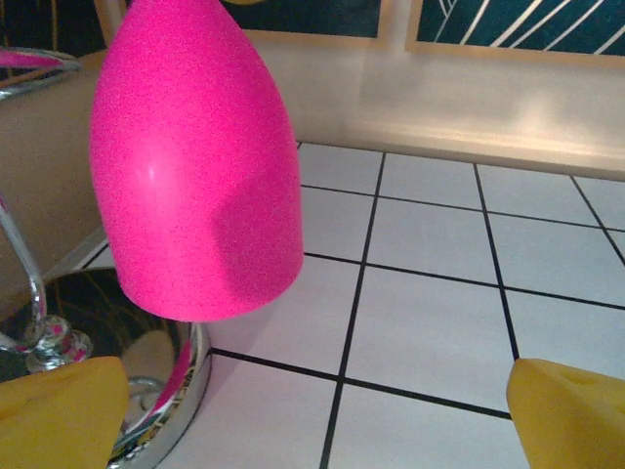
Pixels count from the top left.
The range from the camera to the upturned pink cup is 0.12 meters.
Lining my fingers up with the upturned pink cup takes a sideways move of 0.04 meters left.
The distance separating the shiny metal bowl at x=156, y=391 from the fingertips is 0.13 meters.
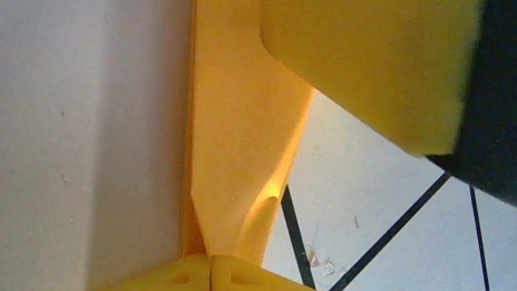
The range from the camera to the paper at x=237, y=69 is 0.09 meters.
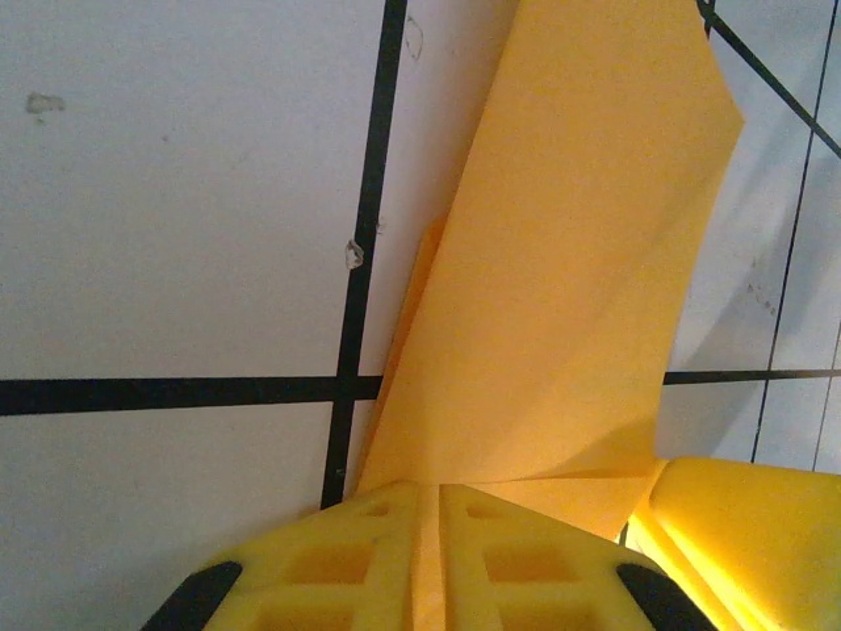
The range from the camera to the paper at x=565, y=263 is 0.11 meters.
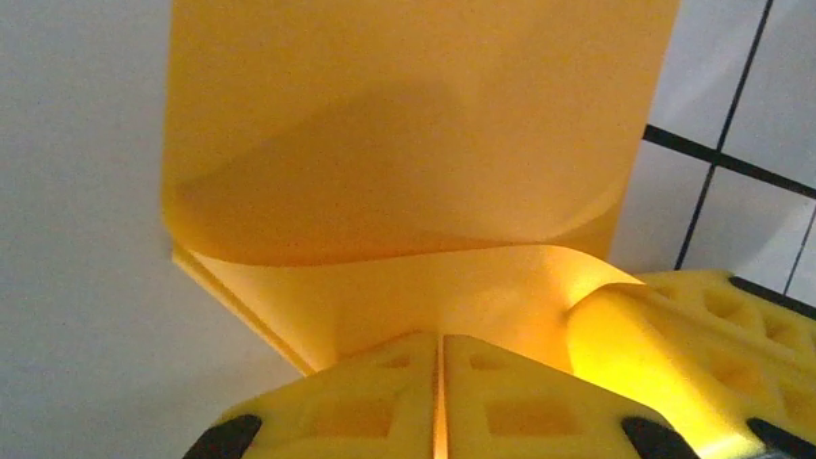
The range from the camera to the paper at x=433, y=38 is 0.09 meters.
